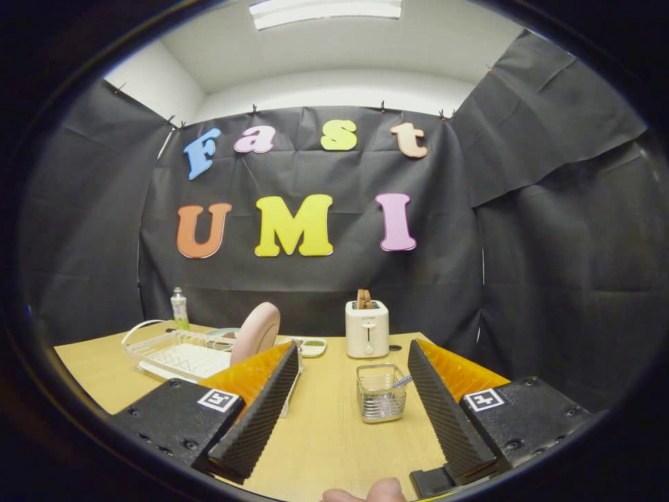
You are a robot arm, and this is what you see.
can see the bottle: Yep
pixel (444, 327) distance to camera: 34.2 inches
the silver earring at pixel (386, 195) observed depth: Silver earring not visible
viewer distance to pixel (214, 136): 38.9 inches
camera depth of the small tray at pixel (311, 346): 24.9 inches
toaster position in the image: (367, 328)
